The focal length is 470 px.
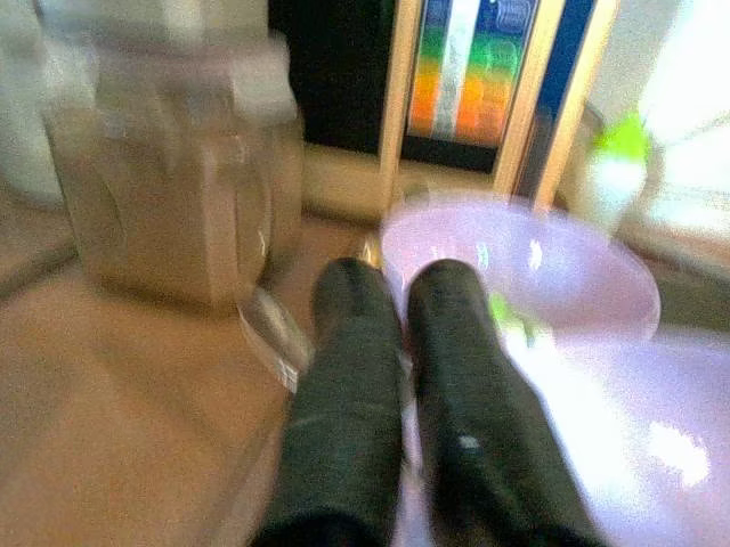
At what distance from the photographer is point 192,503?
183 millimetres

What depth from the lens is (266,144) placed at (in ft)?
0.80

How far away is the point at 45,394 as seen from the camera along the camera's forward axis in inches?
8.56

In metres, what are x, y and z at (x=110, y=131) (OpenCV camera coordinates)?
(-0.126, -0.069, 0.223)

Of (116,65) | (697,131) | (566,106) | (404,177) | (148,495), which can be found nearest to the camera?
(148,495)

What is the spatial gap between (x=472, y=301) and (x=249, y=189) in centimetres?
18.7

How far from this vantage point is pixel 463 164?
33.2 centimetres

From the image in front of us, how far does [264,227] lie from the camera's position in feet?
0.88

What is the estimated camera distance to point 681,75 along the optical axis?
1.362ft

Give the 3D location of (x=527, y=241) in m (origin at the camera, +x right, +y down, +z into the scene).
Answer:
(0.099, -0.019, 0.283)

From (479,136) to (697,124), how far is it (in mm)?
262

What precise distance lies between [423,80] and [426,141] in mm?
42

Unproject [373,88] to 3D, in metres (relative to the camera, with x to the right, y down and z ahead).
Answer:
(0.004, -0.128, 0.319)

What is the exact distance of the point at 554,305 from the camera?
0.26 m

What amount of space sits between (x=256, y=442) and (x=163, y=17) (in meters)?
0.19

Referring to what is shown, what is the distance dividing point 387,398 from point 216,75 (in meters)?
0.20

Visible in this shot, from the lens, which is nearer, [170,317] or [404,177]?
[170,317]

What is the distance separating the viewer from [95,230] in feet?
0.84

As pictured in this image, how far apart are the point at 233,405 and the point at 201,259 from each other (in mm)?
82

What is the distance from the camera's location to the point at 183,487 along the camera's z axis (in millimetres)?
188

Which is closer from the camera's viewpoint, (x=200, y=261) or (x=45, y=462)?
(x=45, y=462)

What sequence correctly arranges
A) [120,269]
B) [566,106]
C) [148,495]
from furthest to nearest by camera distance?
[566,106]
[120,269]
[148,495]

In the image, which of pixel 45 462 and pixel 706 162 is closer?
pixel 45 462
